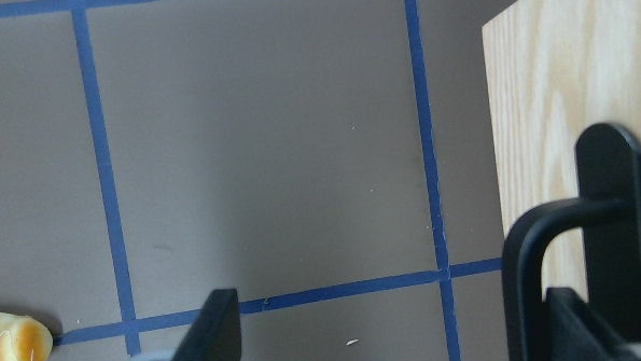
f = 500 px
Operator: Does reaching the bar seen at <528, 333> mean moving the hand left or right?
Robot: Right
Operator: depth of the bar seen at <528, 333>
Robot: 13.8 cm
